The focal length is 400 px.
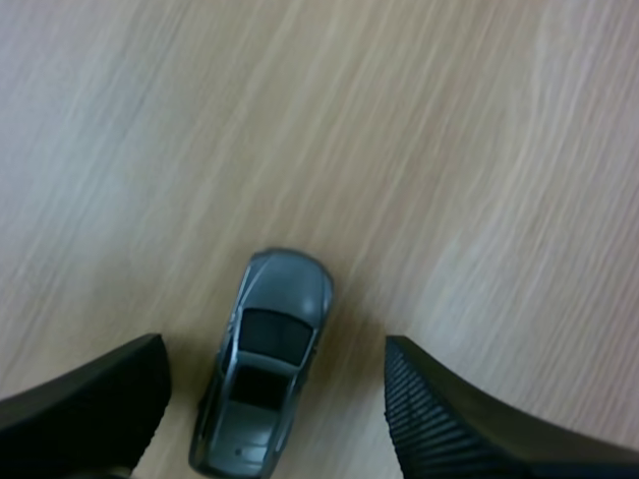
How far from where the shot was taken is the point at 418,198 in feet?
0.390

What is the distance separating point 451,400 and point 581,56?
115 mm

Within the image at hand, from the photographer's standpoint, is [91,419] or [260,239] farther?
[260,239]

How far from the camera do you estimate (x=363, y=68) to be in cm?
11.6

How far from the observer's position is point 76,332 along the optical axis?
0.111m

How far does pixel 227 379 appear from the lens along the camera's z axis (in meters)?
0.101

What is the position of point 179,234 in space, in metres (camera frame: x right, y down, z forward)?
(-0.040, -0.001, 0.113)

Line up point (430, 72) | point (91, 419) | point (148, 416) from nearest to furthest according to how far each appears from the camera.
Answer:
point (91, 419), point (148, 416), point (430, 72)

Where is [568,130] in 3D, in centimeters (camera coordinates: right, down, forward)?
(7.8, -3.4, 12.2)

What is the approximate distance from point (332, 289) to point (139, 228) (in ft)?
0.188

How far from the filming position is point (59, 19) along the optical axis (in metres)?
0.109

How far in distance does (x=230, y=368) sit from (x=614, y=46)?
15.0 centimetres

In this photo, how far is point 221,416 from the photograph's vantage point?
0.101 m

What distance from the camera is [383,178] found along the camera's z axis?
118 mm

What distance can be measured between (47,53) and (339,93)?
3.22 inches

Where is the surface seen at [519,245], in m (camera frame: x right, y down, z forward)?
(0.062, 0.002, 0.122)

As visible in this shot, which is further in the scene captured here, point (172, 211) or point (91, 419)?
point (172, 211)

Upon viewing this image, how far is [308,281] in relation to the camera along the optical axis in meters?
0.104

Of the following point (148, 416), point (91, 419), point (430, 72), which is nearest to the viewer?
point (91, 419)

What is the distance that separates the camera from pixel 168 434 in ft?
0.375

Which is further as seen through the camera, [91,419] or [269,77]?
[269,77]

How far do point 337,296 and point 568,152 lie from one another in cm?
8.5

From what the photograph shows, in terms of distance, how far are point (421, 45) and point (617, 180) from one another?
7.6 cm
